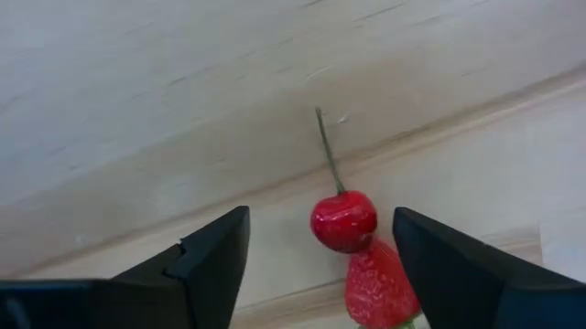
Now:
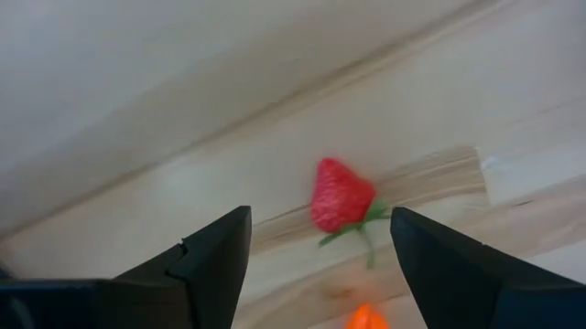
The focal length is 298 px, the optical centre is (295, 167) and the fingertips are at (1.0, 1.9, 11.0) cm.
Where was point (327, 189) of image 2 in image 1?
[364, 279]
